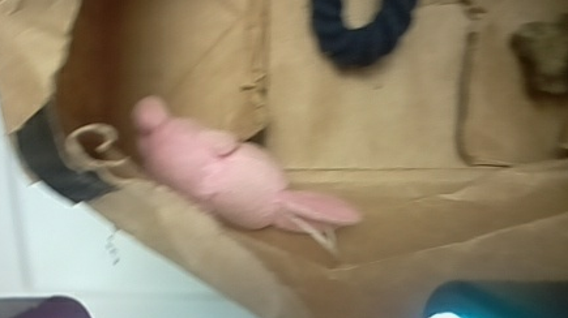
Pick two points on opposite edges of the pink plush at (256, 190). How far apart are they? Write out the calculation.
Real span ≈ 9.6 cm
Edge pixels: (137, 131), (331, 228)
Span in the image = √((331 - 137)² + (228 - 131)²) = 217 px
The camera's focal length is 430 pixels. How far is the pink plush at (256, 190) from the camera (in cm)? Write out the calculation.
Depth = focal length · real span / span in the image = 430 · 9.6 / 217 = 19.0 cm
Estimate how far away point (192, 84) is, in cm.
22.2
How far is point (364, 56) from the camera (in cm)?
19.9
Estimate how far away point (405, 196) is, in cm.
21.7
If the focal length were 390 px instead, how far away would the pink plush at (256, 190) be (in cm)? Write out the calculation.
Depth = focal length · real span / span in the image = 390 · 9.6 / 217 = 17.3 cm
